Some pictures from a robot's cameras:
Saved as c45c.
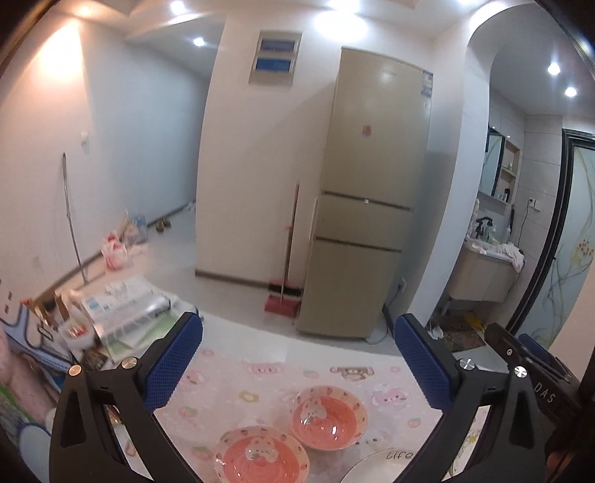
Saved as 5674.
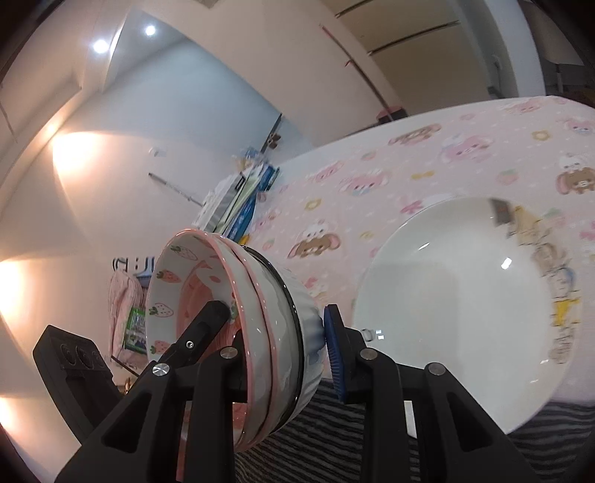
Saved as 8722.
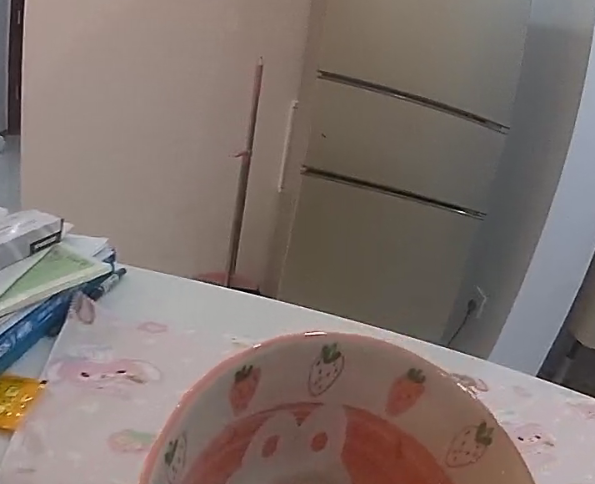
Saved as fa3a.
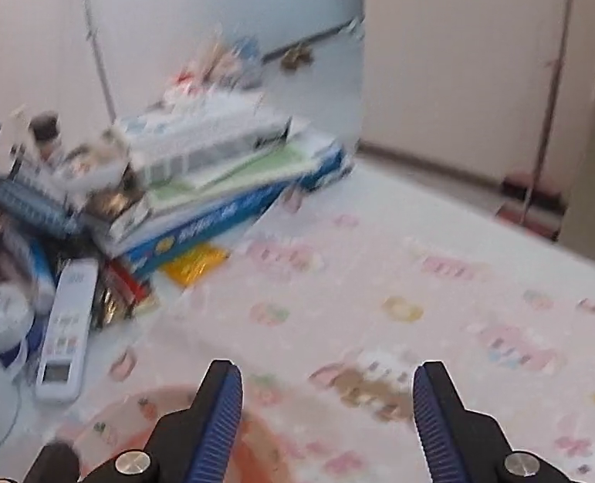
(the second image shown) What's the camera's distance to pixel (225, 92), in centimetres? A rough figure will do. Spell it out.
Two hundred sixty-nine centimetres

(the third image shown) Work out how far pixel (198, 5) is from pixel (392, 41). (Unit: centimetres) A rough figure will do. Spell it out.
Sixty-nine centimetres

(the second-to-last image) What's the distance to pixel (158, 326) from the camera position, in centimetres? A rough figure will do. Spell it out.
Forty-five centimetres

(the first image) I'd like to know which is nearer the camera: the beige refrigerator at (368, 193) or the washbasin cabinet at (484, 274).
The beige refrigerator

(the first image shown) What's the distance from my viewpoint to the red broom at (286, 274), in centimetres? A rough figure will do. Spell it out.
One hundred fifty-four centimetres

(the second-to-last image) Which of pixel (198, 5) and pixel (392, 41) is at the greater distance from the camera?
Pixel (198, 5)

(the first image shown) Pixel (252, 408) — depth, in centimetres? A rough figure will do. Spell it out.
Thirty-one centimetres

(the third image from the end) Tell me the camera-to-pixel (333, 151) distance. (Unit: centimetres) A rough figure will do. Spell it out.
Forty-five centimetres

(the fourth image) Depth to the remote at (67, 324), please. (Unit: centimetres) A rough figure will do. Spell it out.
Thirty-seven centimetres

